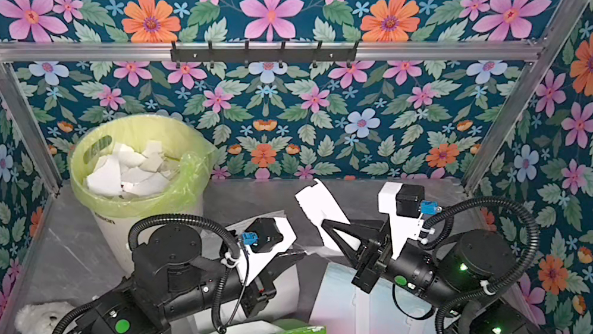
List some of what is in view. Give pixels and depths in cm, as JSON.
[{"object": "black hook rack", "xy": [210, 55], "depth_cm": 92.8}, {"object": "torn paper pieces in bin", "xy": [147, 172], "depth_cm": 90.7}]
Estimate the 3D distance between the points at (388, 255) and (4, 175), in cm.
91.1
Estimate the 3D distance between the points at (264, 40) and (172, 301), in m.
0.677
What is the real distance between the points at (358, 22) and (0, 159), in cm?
86.6
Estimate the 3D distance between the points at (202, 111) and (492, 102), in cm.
71.8
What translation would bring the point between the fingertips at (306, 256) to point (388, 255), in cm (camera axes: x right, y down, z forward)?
9.5, -0.4, -4.5
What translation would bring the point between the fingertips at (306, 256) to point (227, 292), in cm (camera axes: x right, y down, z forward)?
-10.4, 3.8, -6.4
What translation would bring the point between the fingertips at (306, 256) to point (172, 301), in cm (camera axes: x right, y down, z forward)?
-16.6, 4.6, -8.1
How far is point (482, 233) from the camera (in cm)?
49.1
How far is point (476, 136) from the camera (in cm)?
115.3
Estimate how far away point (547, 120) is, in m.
0.973
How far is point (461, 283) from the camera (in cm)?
49.5
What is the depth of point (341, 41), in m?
0.962
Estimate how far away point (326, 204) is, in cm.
59.0
